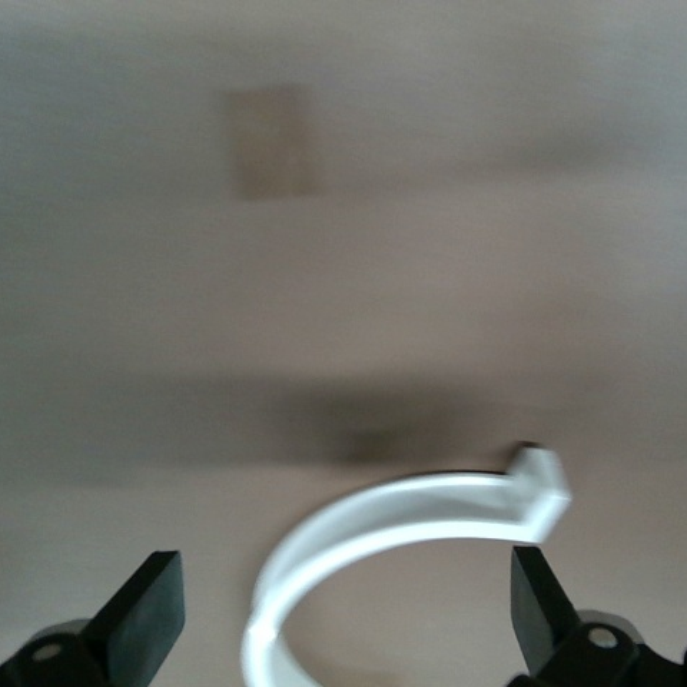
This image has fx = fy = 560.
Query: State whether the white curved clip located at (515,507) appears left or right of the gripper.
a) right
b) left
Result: a) right
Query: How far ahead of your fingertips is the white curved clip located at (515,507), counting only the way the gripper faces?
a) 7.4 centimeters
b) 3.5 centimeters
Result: b) 3.5 centimeters
